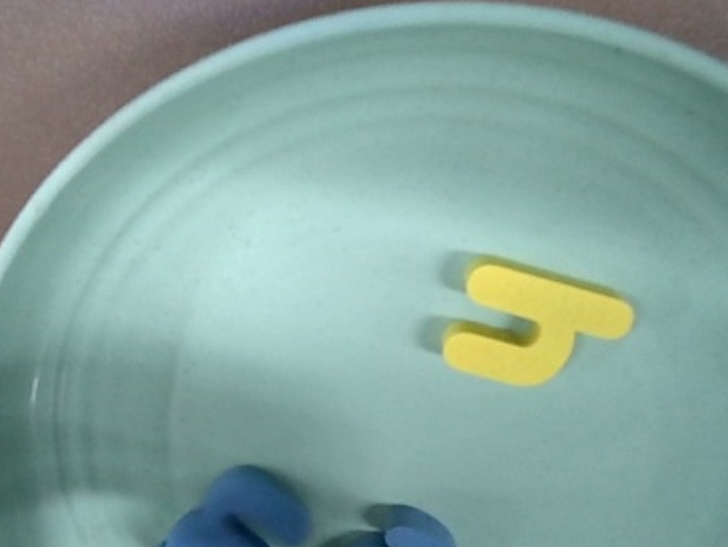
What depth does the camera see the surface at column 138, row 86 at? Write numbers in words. One hundred fifty-seven millimetres.
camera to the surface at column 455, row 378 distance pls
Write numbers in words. One hundred seventy-one millimetres.
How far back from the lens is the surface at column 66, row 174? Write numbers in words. One hundred thirty-five millimetres.
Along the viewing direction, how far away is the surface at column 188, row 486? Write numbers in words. One hundred eighty-one millimetres.
